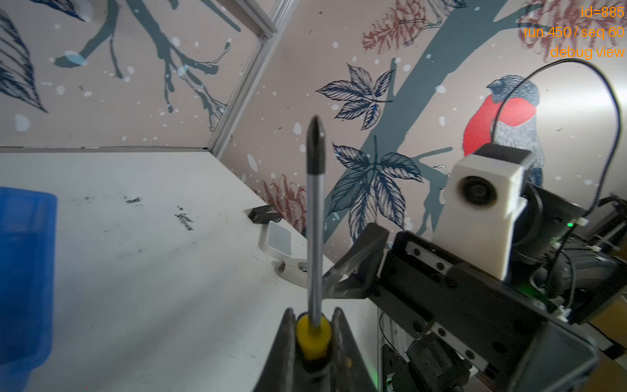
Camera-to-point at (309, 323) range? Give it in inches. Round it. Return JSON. {"answer_in": 3}
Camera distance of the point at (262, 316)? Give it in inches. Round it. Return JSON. {"answer_in": 15}
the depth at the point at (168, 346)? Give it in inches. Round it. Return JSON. {"answer_in": 11}
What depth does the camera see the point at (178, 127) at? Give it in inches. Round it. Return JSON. {"answer_in": 25}
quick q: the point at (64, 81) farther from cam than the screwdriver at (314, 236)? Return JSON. {"answer": true}
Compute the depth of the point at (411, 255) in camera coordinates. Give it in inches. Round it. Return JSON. {"answer_in": 7}
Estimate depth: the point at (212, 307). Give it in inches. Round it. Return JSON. {"answer_in": 14}
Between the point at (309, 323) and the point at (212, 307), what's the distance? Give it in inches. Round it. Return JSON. {"answer_in": 13}
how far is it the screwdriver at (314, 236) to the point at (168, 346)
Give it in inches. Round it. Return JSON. {"answer_in": 13}
